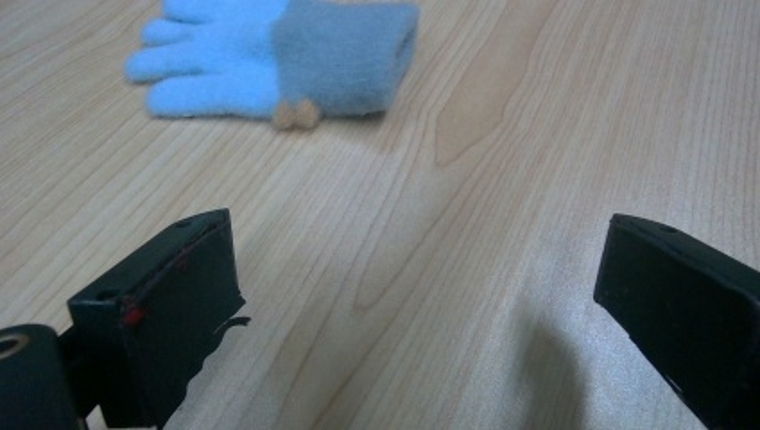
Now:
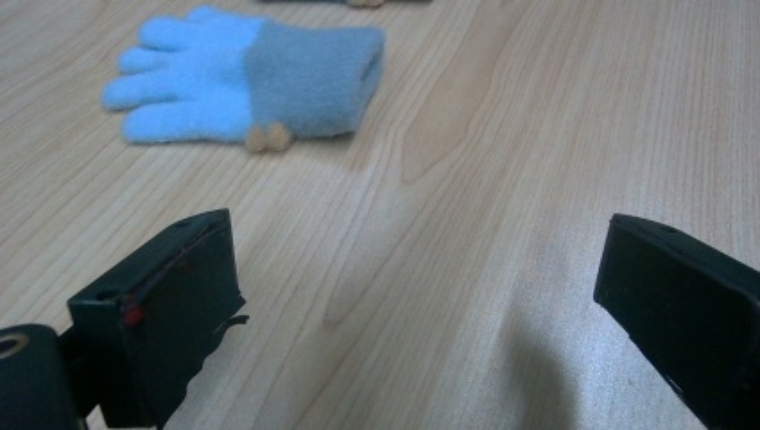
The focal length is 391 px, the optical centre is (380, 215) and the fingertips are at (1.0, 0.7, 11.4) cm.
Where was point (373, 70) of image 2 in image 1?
[407, 48]
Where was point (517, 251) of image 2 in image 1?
[555, 241]
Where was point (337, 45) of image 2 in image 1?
[371, 20]
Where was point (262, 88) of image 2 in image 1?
[291, 63]
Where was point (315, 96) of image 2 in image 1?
[347, 72]
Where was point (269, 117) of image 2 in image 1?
[298, 93]
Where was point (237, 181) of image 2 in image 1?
[264, 159]
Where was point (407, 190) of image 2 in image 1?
[441, 173]
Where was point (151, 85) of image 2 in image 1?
[176, 57]
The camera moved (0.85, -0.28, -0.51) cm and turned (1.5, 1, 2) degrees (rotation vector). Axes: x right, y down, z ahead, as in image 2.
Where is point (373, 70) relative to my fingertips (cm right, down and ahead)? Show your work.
In image 1: (407, 48)
Lens distortion: small
Corrected for the turn = (407, 48) rotated by (-1.5, -1, -2) degrees = (394, 59)
Disparity in x = 394 − 373 = 21 px
Pixels from centre = 394 − 380 = 14 px
Depth = (focal length × move right − pixels from centre × move ahead) / disparity = (391 × 0.85 − 14 × (-0.51)) / 21 = (332.35 − (-7.14)) / 21 = 339.49 / 21 = 16.2 cm
Right of the camera = (x − centre x) × depth / focal length = (373 − 380) × 16.2 / 391 = -0.3 cm
Down from the camera = (y − centre y) × depth / focal length = (70 − 215) × 16.2 / 391 = -6.0 cm
Offset = (right, down, depth) − fingertips = (-0.3, -6.0, 16.2) − (1.0, 0.7, 11.4) = (-1.3, -6.7, 4.8) cm
Between the fingers? no
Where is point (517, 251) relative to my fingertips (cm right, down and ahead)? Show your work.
In image 1: (555, 241)
Lens distortion: small
Corrected for the turn = (555, 241) rotated by (-1.5, -1, -2) degrees = (548, 245)
Disparity in x = 548 − 517 = 31 px
Pixels from centre = 548 − 380 = 168 px
Depth = (focal length × move right − pixels from centre × move ahead) / disparity = (391 × 0.85 − 168 × (-0.51)) / 31 = (332.35 − (-85.68)) / 31 = 418.03 / 31 = 13.5 cm
Right of the camera = (x − centre x) × depth / focal length = (517 − 380) × 13.5 / 391 = 4.7 cm
Down from the camera = (y − centre y) × depth / focal length = (251 − 215) × 13.5 / 391 = 1.2 cm
Offset = (right, down, depth) − fingertips = (4.7, 1.2, 13.5) − (1.0, 0.7, 11.4) = (3.7, 0.5, 2.1) cm
Between the fingers? no
